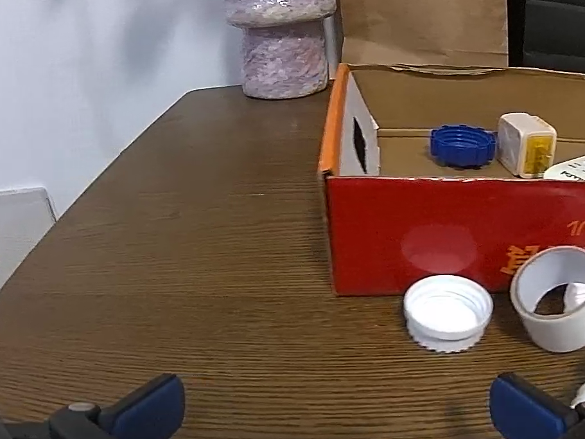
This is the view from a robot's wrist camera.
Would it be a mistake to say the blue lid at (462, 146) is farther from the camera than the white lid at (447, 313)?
No
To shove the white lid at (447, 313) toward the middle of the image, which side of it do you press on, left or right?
Right
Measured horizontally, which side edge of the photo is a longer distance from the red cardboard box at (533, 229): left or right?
Left
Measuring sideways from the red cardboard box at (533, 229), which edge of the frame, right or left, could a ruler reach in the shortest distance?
Right
